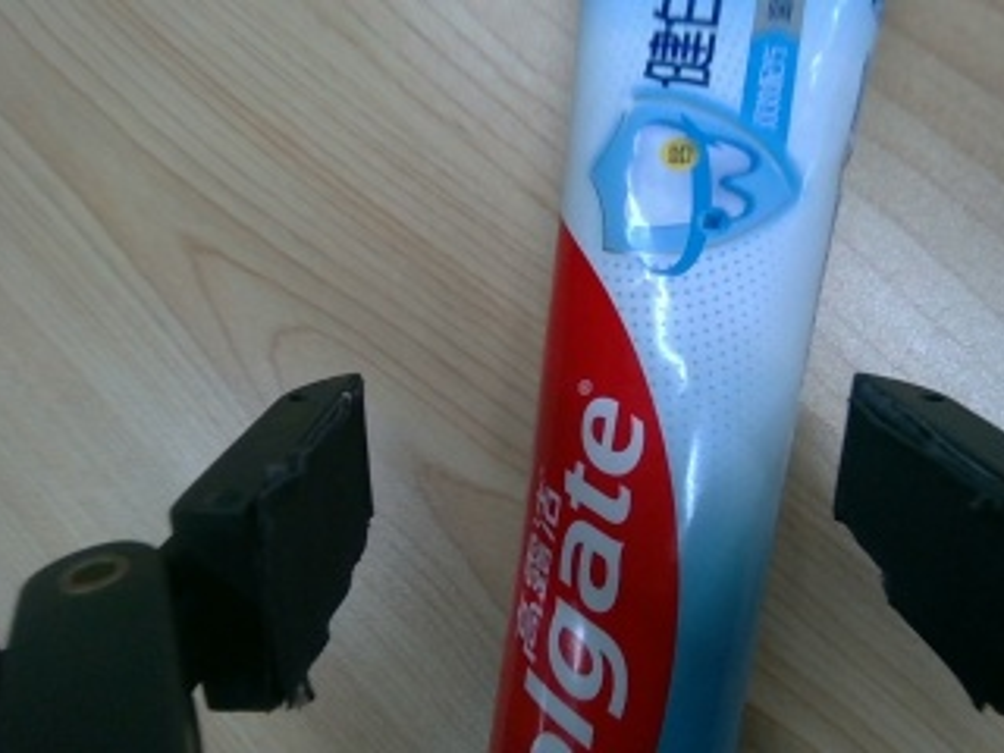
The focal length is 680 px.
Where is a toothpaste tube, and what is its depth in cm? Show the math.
Location: (666, 390)
Edge pixels: (547, 359), (799, 390)
Size in pixels = √((799 − 547)² + (390 − 359)²) = 254 px
True size ≈ 3.9 cm
Depth = focal length × true size ÷ size in pixels = 680 × 3.9 ÷ 254 = 10.4 cm
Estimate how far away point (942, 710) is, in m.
0.118
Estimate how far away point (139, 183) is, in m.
0.153
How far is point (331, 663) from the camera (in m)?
0.141
